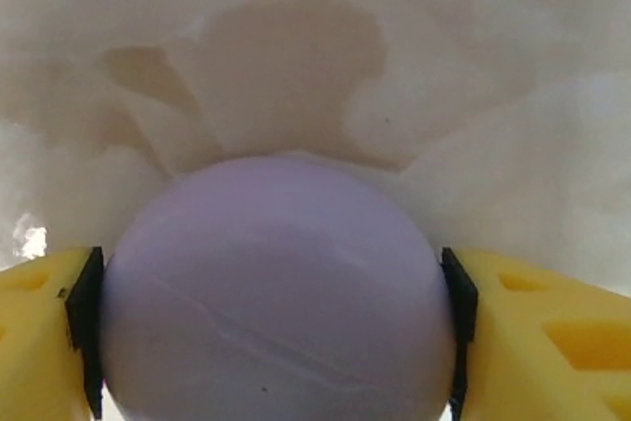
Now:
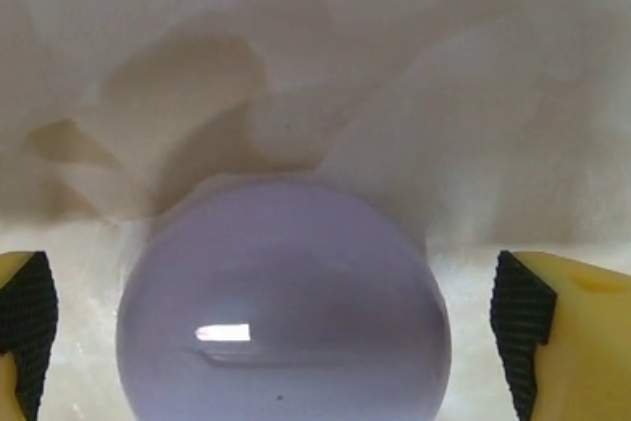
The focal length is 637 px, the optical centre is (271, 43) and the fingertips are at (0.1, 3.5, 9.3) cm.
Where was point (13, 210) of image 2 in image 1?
[63, 129]
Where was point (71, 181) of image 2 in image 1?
[138, 115]
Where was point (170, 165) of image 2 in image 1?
[251, 126]
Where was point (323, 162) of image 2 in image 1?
[410, 166]
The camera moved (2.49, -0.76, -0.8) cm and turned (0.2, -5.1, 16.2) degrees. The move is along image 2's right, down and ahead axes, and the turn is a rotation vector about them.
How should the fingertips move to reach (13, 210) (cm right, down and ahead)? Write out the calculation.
Match in image 1: (63, 129)
Lens distortion: small
Corrected for the turn = (63, 129) rotated by (-0.2, 5.1, -16.2) degrees = (155, 175)
Shift in x = 155 - 13 = 142 px
Pixels from centre = 155 - 271 = -116 px
Depth = (focal length · move right - pixels from centre · move ahead) / shift = (637 · 2.49 - (-116) · (-0.8)) / 142 = (1586.13 - 92.8) / 142 = 1493.33 / 142 = 10.5 cm
Right of the camera = (x - centre x) · depth / focal length = (13 - 271) · 10.5 / 637 = -4.3 cm
Down from the camera = (y - centre y) · depth / focal length = (210 - 43) · 10.5 / 637 = 2.8 cm
From the fingertips = (right, down, depth) - fingertips = (-4.3, 2.8, 10.5) - (0.1, 3.5, 9.3) = (-4.4, -0.7, 1.2) cm
Is that point where the fingertips would close? maybe
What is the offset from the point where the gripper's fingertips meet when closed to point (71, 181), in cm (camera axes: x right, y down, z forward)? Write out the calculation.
Match in image 1: (138, 115)
Lens distortion: small
Corrected for the turn = (138, 115) rotated by (-0.2, 5.1, -16.2) degrees = (221, 142)
Shift in x = 221 - 71 = 150 px
Pixels from centre = 221 - 271 = -50 px
Depth = (focal length · move right - pixels from centre · move ahead) / shift = (637 · 2.49 - (-50) · (-0.8)) / 150 = (1586.13 - 40) / 150 = 1546.13 / 150 = 10.3 cm
Right of the camera = (x - centre x) · depth / focal length = (71 - 271) · 10.3 / 637 = -3.2 cm
Down from the camera = (y - centre y) · depth / focal length = (181 - 43) · 10.3 / 637 = 2.2 cm
From the fingertips = (right, down, depth) - fingertips = (-3.2, 2.2, 10.3) - (0.1, 3.5, 9.3) = (-3.3, -1.3, 1.0) cm
Is that point where the fingertips would close? maybe
